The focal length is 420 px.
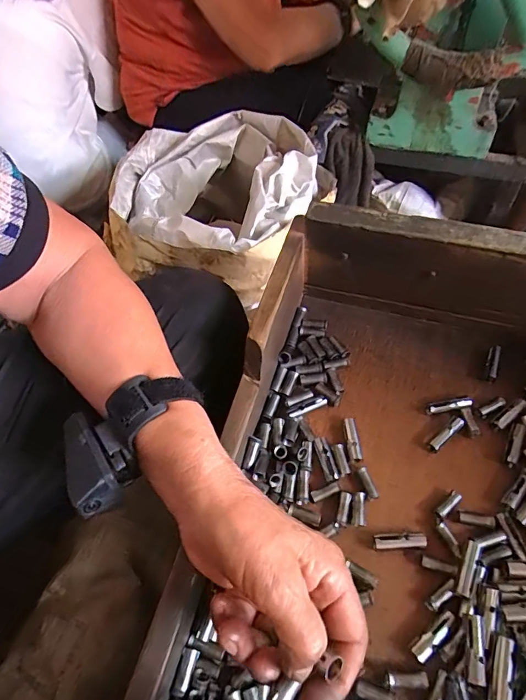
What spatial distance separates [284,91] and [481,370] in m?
0.84

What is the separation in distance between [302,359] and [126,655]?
0.882 ft

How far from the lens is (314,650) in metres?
0.19

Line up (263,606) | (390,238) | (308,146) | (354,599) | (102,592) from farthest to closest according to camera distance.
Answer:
1. (308,146)
2. (390,238)
3. (102,592)
4. (354,599)
5. (263,606)

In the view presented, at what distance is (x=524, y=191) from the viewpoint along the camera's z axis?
33.82 inches

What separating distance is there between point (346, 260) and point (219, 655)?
329 millimetres

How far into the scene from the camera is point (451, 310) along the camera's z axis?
1.368 ft

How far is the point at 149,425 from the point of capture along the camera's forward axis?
0.856 ft

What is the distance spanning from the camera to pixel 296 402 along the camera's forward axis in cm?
38.0

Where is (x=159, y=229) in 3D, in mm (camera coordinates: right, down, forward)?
(-148, -173, 600)

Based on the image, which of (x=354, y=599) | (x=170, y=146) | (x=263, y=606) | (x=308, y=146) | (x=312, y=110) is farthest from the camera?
(x=312, y=110)

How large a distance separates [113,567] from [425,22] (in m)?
0.84

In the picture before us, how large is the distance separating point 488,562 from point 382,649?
97mm

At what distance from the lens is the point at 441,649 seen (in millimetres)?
272

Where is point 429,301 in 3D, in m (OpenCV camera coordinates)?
(0.165, -0.048, 0.417)

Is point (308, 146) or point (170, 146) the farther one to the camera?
point (170, 146)

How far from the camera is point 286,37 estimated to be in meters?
0.79

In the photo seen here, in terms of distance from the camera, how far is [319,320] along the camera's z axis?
1.435 feet

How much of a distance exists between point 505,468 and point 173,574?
0.881 feet

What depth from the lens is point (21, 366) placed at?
384mm

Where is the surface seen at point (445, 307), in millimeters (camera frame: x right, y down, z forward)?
(181, -42, 416)

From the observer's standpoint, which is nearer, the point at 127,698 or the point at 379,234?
the point at 127,698

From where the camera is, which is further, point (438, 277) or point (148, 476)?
point (438, 277)
